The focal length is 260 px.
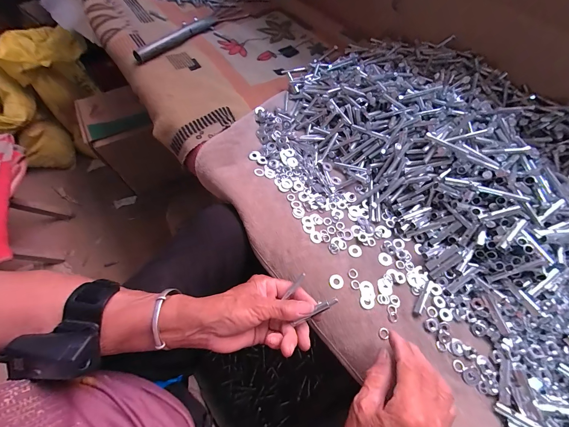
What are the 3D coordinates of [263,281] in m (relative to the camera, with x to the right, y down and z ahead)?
(-0.025, 0.079, 0.308)

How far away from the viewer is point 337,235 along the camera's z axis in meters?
0.361

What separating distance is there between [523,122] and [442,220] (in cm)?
21.9

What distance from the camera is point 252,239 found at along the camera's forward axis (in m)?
0.356

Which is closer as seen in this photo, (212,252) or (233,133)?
(212,252)

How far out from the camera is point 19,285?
0.249 m

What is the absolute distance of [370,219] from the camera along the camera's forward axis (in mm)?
375

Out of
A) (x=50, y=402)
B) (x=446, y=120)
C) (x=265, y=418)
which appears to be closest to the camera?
(x=50, y=402)

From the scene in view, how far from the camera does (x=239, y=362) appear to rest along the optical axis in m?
0.681

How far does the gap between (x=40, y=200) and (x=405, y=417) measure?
1.134 m

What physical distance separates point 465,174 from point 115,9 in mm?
763

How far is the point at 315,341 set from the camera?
70.2 cm

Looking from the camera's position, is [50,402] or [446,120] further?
[446,120]

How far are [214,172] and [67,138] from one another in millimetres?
838

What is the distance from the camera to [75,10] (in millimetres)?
610

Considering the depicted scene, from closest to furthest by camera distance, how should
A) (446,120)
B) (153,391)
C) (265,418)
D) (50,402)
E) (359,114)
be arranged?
(50,402), (153,391), (446,120), (359,114), (265,418)

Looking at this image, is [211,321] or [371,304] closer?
[211,321]

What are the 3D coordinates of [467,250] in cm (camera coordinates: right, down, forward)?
(22.9, 4.7, 33.2)

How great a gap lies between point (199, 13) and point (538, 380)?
34.85 inches

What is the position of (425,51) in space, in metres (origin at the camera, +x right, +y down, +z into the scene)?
(0.274, -0.316, 0.515)

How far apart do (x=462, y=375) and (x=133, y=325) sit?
13.83 inches

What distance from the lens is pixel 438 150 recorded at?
0.356 meters

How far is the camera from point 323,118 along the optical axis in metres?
0.450
